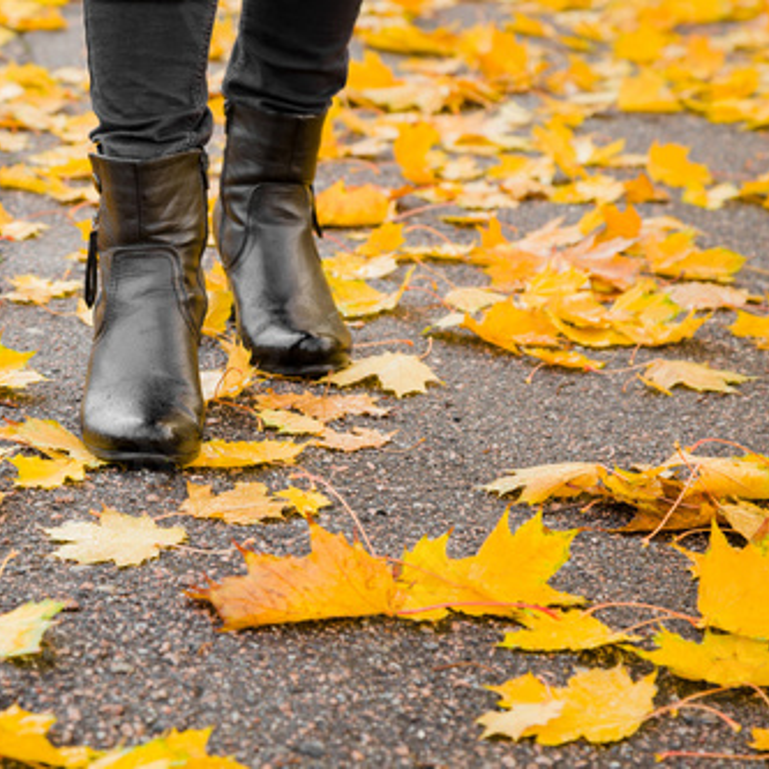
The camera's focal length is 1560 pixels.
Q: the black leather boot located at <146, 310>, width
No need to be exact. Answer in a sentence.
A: The black leather boot located at <146, 310> measures 0.1m across.
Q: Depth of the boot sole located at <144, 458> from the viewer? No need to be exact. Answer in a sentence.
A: The range from the camera to the boot sole located at <144, 458> is 1.3m.
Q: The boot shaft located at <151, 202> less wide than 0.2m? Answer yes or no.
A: Yes
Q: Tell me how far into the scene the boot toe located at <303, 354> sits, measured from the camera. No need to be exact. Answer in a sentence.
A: The boot toe located at <303, 354> sits 1.4m from the camera.
